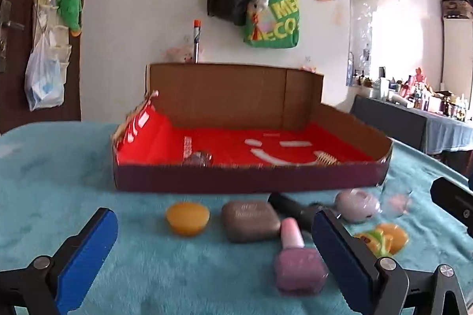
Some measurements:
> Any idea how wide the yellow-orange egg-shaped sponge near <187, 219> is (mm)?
36 mm
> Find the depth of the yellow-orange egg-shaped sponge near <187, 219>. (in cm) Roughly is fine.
20 cm
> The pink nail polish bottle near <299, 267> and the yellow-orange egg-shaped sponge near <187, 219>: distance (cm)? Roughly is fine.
10 cm
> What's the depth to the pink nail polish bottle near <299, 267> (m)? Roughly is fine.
0.14 m
